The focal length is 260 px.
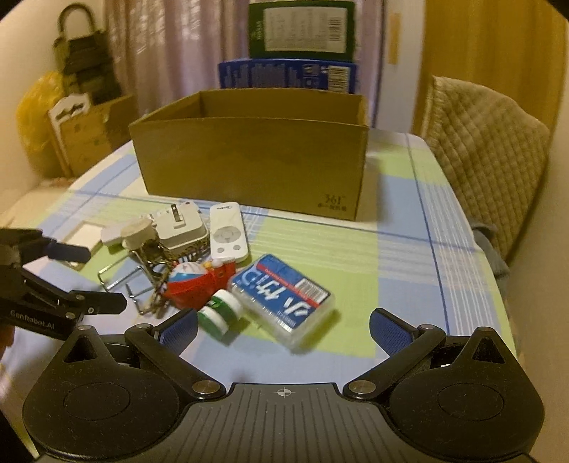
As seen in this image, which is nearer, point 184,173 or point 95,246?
point 95,246

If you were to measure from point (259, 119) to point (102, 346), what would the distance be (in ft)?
0.908

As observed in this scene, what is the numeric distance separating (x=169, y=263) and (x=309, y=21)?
46.4 centimetres

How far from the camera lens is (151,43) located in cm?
122.2

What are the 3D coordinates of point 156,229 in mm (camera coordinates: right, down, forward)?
(-153, -19, 294)

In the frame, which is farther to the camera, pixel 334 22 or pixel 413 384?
pixel 334 22

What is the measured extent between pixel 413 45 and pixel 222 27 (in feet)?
3.785

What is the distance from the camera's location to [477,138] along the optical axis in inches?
20.23

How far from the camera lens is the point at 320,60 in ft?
1.316

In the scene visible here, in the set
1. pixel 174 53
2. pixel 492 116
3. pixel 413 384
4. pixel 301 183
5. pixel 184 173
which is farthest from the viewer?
pixel 174 53

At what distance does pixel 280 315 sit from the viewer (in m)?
0.204

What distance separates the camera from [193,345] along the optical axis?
0.214m

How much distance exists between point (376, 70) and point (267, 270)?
4.619ft

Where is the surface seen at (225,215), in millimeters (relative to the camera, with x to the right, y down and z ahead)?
(-75, -39, 337)

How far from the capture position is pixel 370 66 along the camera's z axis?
3.732ft

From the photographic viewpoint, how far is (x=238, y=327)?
9.04 inches

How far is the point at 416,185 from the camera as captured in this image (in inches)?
16.67

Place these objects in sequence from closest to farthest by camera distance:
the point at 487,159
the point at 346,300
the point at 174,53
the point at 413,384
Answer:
the point at 413,384, the point at 346,300, the point at 487,159, the point at 174,53

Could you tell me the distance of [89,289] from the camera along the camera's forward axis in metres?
0.255

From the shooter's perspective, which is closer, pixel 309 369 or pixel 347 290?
pixel 309 369

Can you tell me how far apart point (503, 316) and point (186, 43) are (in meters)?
1.874

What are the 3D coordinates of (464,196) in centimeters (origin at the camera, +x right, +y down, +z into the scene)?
(50.9, -13.9, 61.9)

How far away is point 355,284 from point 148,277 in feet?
0.733
